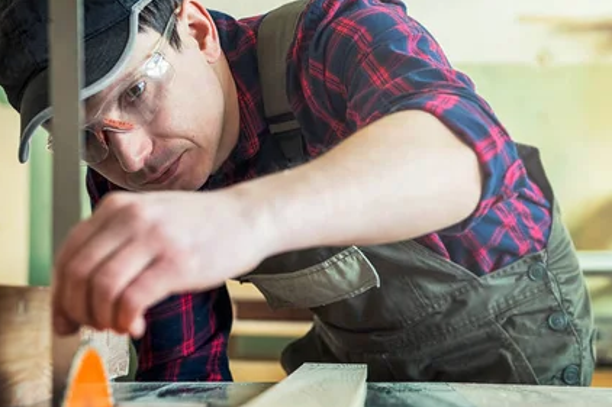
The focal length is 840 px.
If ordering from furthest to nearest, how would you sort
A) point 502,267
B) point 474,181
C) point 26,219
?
point 26,219
point 502,267
point 474,181

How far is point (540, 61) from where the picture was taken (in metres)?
3.00

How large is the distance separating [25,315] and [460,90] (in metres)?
0.57

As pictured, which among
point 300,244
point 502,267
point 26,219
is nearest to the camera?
point 300,244

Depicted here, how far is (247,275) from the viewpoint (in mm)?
1512

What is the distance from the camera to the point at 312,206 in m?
0.76

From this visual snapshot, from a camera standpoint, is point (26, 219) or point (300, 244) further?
point (26, 219)

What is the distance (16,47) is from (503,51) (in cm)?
213

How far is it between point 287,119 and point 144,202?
28.8 inches

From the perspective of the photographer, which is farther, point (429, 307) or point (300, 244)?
point (429, 307)

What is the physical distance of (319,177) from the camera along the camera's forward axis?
78cm

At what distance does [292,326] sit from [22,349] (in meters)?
1.79

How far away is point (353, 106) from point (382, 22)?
0.46 ft

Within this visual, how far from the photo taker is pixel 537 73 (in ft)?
9.84

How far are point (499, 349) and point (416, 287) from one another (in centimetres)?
17

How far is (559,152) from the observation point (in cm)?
301

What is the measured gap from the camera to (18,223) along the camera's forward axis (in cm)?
292

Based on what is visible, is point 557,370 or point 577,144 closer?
point 557,370

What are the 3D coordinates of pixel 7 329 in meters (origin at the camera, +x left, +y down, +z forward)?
(0.33, 0.14, 0.93)

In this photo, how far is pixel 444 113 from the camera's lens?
0.93 meters

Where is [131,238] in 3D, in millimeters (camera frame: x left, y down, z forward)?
(141, 28, 676)

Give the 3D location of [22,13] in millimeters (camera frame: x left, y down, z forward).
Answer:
(403, -270, 1186)

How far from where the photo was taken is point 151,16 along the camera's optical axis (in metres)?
1.29
